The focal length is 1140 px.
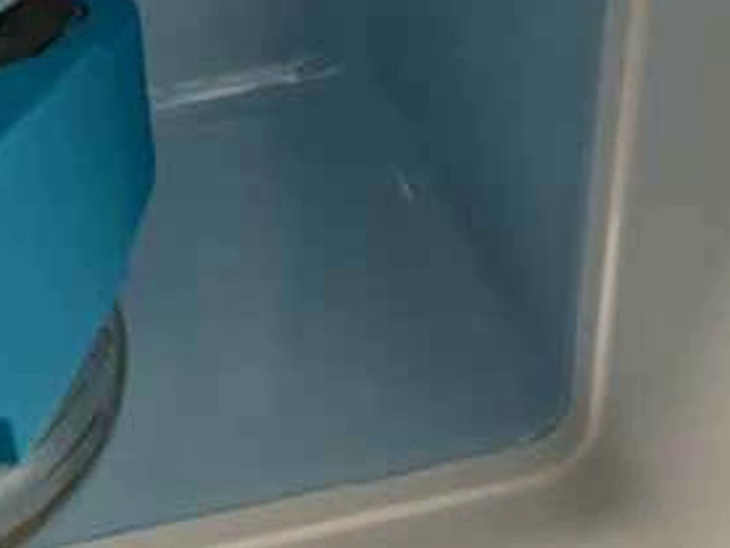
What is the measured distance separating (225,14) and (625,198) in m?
0.13

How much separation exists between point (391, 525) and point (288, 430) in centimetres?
2.4

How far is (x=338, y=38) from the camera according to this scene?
26.3 cm

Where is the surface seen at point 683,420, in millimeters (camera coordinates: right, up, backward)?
(40, -18, -150)

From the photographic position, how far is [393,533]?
0.577 feet

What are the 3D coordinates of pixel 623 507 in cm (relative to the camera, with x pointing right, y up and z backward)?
(3.6, -3.3, -16.7)

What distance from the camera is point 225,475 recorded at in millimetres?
183

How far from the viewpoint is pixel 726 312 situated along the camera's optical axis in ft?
0.45

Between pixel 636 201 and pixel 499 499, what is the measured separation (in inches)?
2.12

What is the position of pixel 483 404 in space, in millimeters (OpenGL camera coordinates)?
(19, -21, -191)

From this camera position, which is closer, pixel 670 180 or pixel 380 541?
pixel 670 180

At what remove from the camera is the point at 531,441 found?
7.33 inches

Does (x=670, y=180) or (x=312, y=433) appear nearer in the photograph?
(x=670, y=180)

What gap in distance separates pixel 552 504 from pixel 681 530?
0.079 ft

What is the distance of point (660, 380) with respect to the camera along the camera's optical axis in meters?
0.15

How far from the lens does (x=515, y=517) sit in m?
0.18

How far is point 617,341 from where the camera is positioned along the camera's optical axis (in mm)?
164

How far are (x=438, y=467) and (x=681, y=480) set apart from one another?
0.04 m

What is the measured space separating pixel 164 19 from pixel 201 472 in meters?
0.12

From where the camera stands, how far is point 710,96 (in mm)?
131
